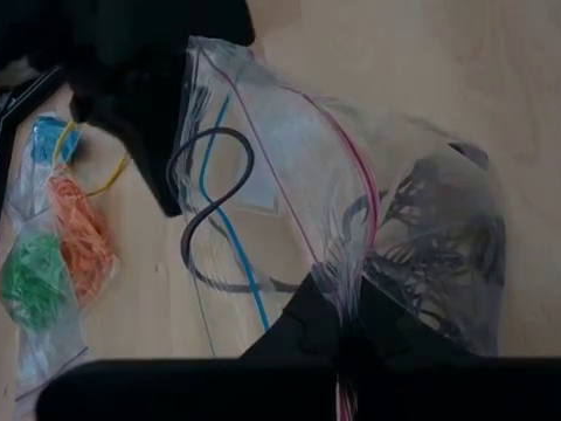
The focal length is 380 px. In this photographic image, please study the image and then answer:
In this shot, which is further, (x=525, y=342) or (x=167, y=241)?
(x=167, y=241)

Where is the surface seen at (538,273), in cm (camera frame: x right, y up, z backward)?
(12.2, -3.0, -17.0)

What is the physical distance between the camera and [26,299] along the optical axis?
0.377 metres

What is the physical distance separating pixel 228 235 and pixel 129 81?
13.0 cm

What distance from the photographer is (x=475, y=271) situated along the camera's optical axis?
0.175 meters

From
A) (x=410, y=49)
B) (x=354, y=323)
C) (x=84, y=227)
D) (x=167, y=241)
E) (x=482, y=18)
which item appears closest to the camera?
(x=354, y=323)

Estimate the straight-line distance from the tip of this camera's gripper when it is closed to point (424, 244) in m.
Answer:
0.086

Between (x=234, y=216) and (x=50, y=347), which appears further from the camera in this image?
(x=50, y=347)

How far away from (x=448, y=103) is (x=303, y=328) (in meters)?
0.200

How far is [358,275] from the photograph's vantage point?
0.094 meters

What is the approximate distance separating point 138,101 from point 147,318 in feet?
0.612

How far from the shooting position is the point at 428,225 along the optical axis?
181 mm

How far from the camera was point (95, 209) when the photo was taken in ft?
1.353

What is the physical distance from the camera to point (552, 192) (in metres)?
0.176

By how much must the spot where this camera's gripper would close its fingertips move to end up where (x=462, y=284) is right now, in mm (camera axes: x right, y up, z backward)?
(68, -15, -63)

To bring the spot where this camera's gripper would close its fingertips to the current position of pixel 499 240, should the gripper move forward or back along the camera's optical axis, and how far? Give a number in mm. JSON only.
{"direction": "forward", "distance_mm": 74}

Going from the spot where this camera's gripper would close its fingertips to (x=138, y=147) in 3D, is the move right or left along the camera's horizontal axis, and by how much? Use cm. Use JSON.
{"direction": "left", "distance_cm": 9.7}

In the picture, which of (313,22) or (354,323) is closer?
(354,323)

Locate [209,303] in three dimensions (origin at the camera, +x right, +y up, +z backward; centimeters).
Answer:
(-5.2, -6.9, -28.3)

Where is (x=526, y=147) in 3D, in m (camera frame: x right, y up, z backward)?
(0.128, 0.033, -0.189)

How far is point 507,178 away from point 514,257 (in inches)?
1.65

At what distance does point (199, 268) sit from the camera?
11.81 inches

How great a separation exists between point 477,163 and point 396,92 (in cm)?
7.4

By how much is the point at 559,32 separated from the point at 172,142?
22.2cm

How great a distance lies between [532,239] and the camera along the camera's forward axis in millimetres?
176

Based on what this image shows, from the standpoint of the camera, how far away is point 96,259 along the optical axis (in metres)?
0.366

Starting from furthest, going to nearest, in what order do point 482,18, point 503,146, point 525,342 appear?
point 482,18 > point 503,146 > point 525,342
